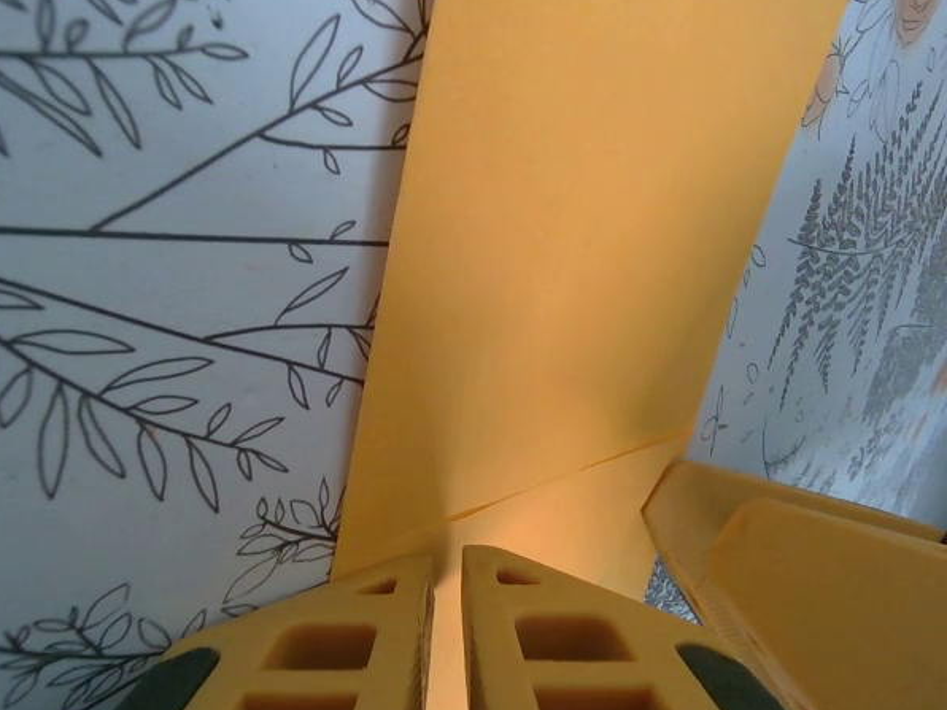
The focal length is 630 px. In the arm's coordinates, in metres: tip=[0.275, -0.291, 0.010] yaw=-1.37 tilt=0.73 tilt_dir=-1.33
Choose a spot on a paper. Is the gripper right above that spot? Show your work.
Paper: pixel (606, 116)
Where the gripper would land: (437, 573)
Error right in the picture ≈ 0.030 m
Error up in the picture ≈ 0.063 m
Picture right, in the arm's axes = (cos(yaw), sin(yaw)) = (cos(-1.37), sin(-1.37)) = (0.199, -0.980)
Picture up, in the arm's axes = (-sin(yaw), cos(yaw)) = (0.980, 0.199)
Move = error right × picture right + error up × picture up = 0.030 × (0.199, -0.980) + 0.063 × (0.980, 0.199) = (0.068, -0.017) m
Goal = tip + move = (0.275, -0.291) + (0.068, -0.017) = (0.343, -0.308) m
Length of the move = √(0.068² + (-0.017)²) = 0.070 m
Lined up (within 0.02 m)? 0.070 ≥ 0.02, so no
